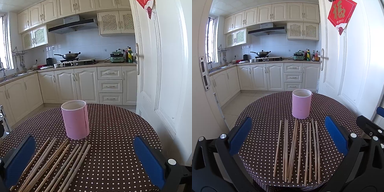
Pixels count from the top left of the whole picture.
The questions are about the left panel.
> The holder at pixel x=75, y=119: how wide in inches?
2.9
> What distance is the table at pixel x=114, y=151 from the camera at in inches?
12.2
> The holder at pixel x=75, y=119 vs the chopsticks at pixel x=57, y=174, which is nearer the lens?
chopsticks
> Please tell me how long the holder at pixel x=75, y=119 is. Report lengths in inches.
5.1
